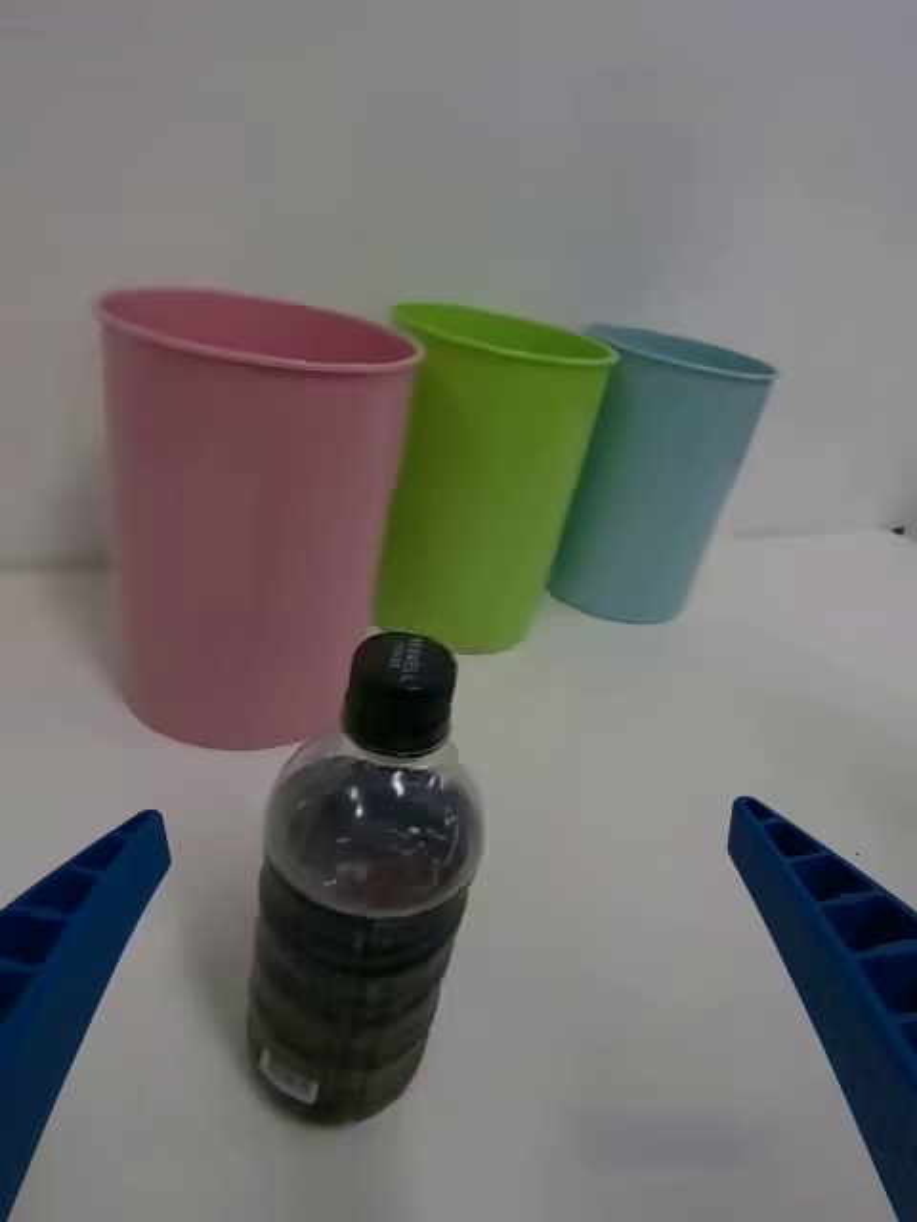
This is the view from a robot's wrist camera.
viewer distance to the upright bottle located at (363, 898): 0.209m
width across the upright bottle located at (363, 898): 0.064m
